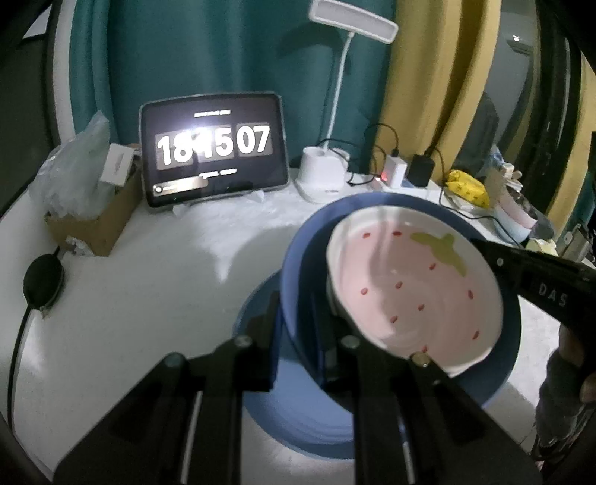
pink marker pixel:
not visible
the point at (345, 125) behind the point at (263, 220) (depth) (centimetres):
10.2
sensor-to-bowl @ (298, 269) distance (centimetres):
12.6
camera-to-point at (301, 180) distance (centimetres):
41.7
blue plate (x, y):
(261, 403)
